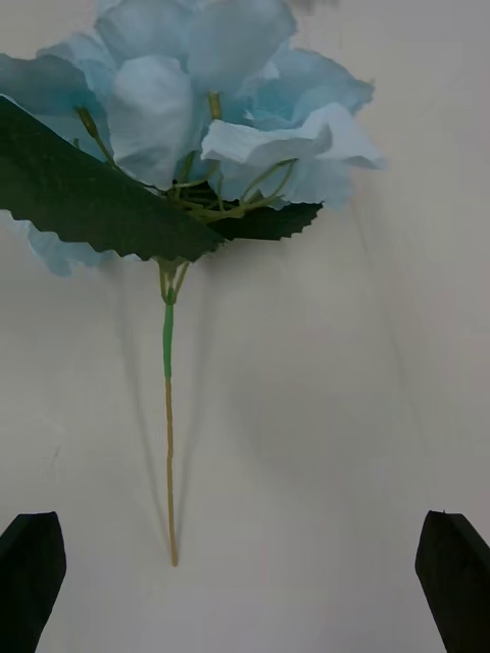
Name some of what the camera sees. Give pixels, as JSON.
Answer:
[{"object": "blue flower", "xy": [205, 112]}]

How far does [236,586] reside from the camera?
10.36 inches

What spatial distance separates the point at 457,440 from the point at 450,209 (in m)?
0.160

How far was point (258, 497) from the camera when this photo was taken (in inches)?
10.17

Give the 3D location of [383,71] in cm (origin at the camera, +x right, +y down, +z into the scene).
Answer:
(8.4, -15.4, 23.8)

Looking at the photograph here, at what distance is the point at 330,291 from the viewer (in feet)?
0.819

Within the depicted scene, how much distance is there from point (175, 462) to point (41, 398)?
8.6cm

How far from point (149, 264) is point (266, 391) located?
104 millimetres

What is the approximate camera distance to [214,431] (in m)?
0.247

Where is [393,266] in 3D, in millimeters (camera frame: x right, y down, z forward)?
(96, -38, 256)

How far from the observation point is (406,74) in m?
0.241

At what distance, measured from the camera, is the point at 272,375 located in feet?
0.819

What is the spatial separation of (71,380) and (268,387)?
4.57 inches

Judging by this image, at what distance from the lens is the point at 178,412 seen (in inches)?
9.50

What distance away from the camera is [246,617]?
0.878 feet
